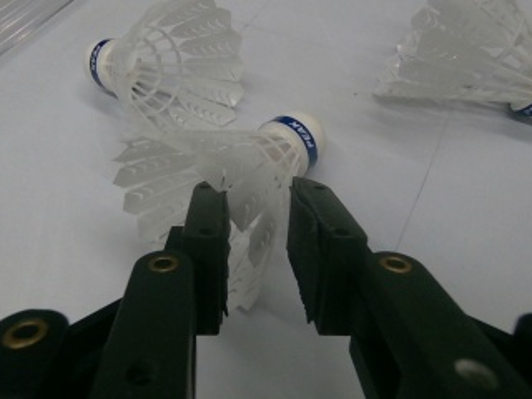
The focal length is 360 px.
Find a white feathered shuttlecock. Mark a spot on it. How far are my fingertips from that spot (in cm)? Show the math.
Where the fingertips would meet: pixel (258, 220), depth ≈ 11.2 cm
White feathered shuttlecock: pixel (170, 85), depth ≈ 18.5 cm
Forward = object depth − fingertip depth = 18.5 − 11.2 = 7.3 cm
Right of the fingertips ≈ -4.0 cm
Down from the fingertips ≈ -6.5 cm
Straight-line distance = √(forward² + right² + down²) = √(7.3² + (-4.0)² + (-6.5)²) = 10.6 cm
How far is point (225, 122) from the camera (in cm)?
17.4
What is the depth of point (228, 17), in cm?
15.4
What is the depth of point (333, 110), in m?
0.173
